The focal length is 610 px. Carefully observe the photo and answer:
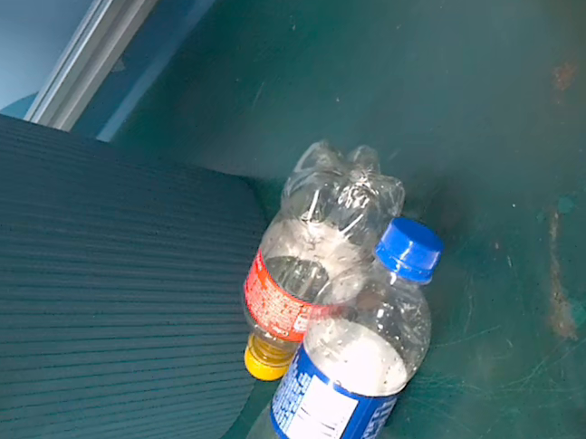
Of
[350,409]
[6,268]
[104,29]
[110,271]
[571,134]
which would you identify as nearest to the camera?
[571,134]

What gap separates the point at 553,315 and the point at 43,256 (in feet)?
0.891

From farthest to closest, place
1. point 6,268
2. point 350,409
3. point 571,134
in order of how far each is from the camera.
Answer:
point 6,268 > point 350,409 > point 571,134

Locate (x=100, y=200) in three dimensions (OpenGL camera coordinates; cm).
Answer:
(-10.5, 1.3, -42.0)

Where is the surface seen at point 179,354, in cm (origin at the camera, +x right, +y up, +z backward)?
(-6.2, -7.6, -42.6)

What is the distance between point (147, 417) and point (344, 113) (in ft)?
0.701

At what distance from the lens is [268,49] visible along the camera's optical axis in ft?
1.710

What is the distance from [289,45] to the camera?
494mm

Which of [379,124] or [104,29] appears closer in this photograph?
[379,124]

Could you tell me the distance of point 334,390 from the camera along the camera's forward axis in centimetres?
30.5

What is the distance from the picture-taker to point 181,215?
447mm

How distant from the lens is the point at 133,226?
42.2cm

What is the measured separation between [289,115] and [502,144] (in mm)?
215

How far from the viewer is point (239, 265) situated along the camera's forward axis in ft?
1.488

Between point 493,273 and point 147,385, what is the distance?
0.227 m

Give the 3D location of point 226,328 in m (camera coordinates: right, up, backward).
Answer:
(-0.036, -0.065, -0.441)

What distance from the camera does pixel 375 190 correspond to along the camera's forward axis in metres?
0.326

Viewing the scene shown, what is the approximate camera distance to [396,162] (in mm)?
367

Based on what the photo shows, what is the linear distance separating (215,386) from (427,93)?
9.16 inches

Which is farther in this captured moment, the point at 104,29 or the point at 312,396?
the point at 104,29

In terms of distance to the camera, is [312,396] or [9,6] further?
[9,6]

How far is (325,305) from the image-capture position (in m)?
0.317

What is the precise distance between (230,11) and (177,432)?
0.337 meters
